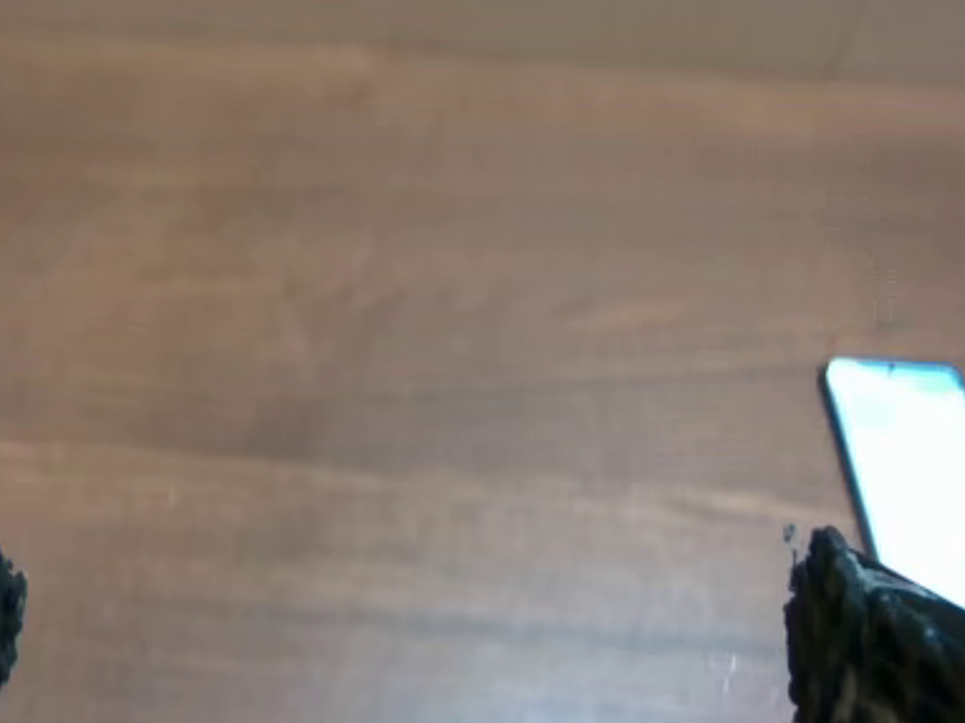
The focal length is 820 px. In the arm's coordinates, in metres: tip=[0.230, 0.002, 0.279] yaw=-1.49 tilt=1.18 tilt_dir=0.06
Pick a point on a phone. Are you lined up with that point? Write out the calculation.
Phone: pixel (943, 529)
Spot straight below the gripper: below the picture
Gap right in the picture ~ 0.276 m
Gap up in the picture ~ 0.143 m
Picture right, in the arm's axes = (cos(yaw), sin(yaw)) = (cos(-1.49), sin(-1.49)) = (0.081, -0.997)
Picture up, in the arm's axes = (-sin(yaw), cos(yaw)) = (0.997, 0.081)
Move = gap right * picture right + gap up * picture up = 0.276 * (0.081, -0.997) + 0.143 * (0.997, 0.081) = (0.165, -0.264) m
Goal = tip + move = (0.230, 0.002) + (0.165, -0.264) = (0.395, -0.262) m
Length of the move = sqrt(0.165**2 + (-0.264)**2) = 0.311 m
Lined up (within 0.02 m)? 0.311 >= 0.02, so no
